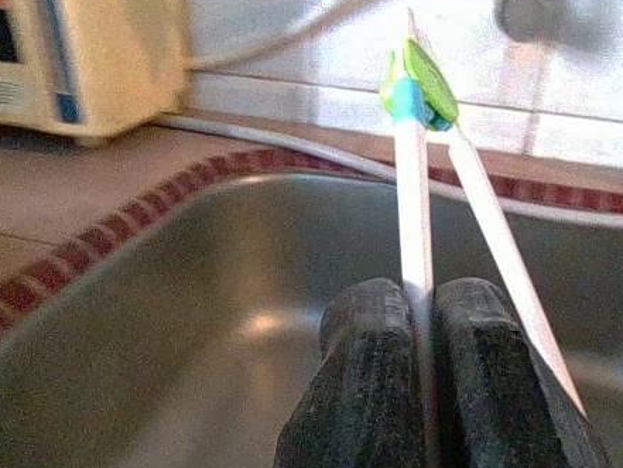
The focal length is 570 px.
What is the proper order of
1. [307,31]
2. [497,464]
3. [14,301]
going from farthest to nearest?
1. [307,31]
2. [14,301]
3. [497,464]

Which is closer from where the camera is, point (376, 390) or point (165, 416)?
point (376, 390)

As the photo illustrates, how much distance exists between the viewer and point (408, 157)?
0.11 m

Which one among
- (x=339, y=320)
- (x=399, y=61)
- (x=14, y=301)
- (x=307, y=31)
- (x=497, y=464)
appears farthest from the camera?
(x=307, y=31)

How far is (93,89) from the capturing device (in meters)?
0.38

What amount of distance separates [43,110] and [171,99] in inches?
4.10

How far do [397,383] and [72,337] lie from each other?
26.3 cm

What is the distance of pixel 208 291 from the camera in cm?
41.6

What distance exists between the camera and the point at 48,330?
276 mm

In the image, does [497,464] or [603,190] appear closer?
[497,464]

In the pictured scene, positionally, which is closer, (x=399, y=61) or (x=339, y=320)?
(x=339, y=320)

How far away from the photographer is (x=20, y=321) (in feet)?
0.86

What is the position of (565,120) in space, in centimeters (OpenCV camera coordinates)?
(19.9, -8.9, 43.4)

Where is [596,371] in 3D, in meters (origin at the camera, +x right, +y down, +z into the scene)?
(0.212, 0.102, 0.401)

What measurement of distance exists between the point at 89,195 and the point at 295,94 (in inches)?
8.09

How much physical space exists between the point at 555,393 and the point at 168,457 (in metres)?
0.34

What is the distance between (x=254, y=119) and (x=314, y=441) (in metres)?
0.46

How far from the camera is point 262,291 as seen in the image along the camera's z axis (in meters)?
0.45

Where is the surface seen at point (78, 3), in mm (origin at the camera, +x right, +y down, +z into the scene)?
(-138, -137, 359)

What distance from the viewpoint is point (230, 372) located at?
0.42 meters

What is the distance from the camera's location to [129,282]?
0.33 meters

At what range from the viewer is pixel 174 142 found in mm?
446

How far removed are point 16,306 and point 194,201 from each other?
5.89 inches
